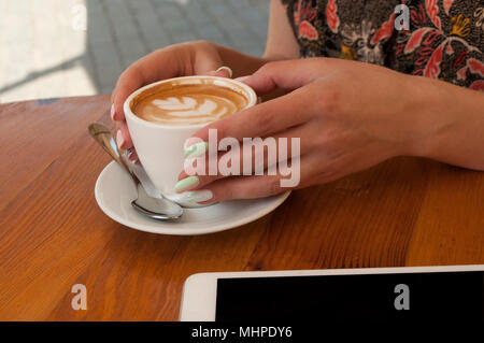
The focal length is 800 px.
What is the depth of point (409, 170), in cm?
66.3
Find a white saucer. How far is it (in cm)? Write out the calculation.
Pixel: (189, 222)
Edges: (97, 198), (282, 202)
Size in pixels = √((282 - 97)² + (202 - 198)²) = 185 px
Actual size ≈ 14.0 cm
Distance from the camera = focal length · actual size / size in pixels = 800 · 14.0 / 185 = 60.5 cm
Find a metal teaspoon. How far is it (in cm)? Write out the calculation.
Pixel: (143, 198)
Edges: (90, 124), (168, 219)
Size in pixels = √((168 - 90)² + (219 - 124)²) = 123 px
Actual size ≈ 9.5 cm
Distance from the camera = focal length · actual size / size in pixels = 800 · 9.5 / 123 = 61.8 cm
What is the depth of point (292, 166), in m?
0.60
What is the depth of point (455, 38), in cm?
77.7
